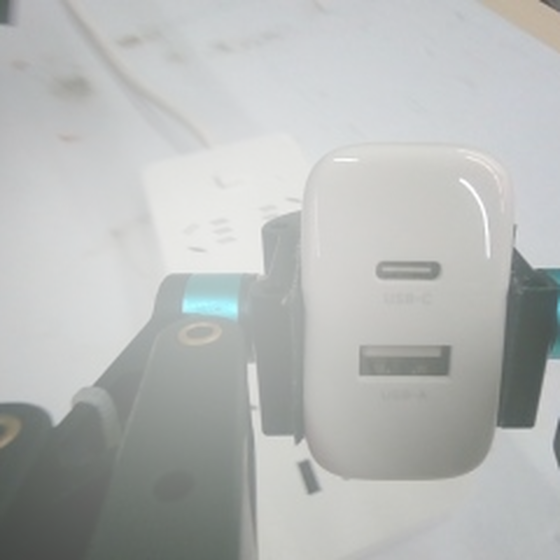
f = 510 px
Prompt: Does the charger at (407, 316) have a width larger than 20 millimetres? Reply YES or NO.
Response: YES.

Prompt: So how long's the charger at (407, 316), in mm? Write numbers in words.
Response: Fifty-nine millimetres.

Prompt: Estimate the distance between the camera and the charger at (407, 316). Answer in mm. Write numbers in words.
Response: Eighty-seven millimetres.

